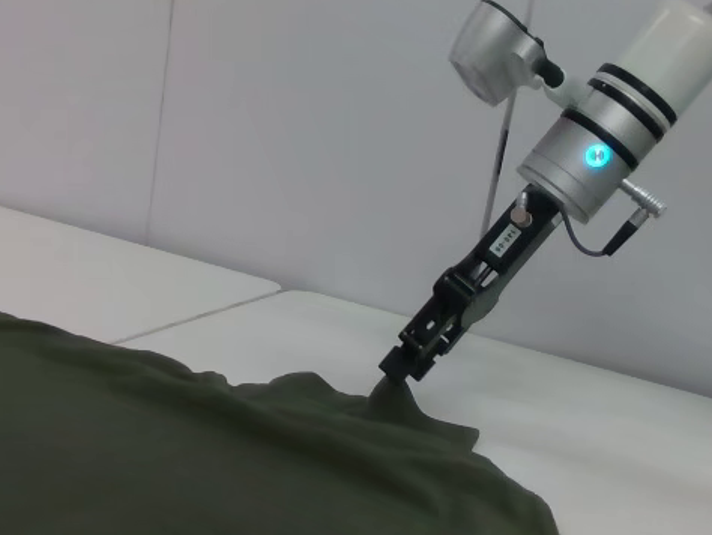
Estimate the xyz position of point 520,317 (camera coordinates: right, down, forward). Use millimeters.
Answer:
(154, 47, 860)

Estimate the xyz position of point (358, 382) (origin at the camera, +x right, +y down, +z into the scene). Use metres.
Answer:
(0.002, 0.086, 0.677)

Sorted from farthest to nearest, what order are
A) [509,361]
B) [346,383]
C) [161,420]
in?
[509,361] > [346,383] > [161,420]

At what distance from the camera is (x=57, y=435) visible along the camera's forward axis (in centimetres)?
48.7

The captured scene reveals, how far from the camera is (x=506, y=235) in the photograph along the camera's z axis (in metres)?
0.565

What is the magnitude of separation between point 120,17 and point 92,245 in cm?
24.4

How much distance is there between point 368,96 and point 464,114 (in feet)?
0.315

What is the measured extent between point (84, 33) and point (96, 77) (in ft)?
0.155

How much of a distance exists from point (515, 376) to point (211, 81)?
43.7 cm

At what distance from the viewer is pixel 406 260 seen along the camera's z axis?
892mm

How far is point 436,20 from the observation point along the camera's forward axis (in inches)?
33.51

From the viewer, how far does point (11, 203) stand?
41.22 inches

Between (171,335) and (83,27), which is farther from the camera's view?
(83,27)

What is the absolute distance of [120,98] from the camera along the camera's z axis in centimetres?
98.0

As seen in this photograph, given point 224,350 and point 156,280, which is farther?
point 156,280

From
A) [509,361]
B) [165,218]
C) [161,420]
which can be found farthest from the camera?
[165,218]

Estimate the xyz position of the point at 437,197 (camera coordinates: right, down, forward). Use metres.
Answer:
(0.078, -0.067, 0.873)

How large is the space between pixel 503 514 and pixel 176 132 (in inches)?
24.18

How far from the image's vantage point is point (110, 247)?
3.113ft

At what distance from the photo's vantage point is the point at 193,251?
3.194 ft

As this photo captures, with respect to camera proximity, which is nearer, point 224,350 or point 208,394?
point 208,394

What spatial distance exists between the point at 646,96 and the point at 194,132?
0.541 metres

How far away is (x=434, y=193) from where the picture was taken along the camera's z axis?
87.4 centimetres
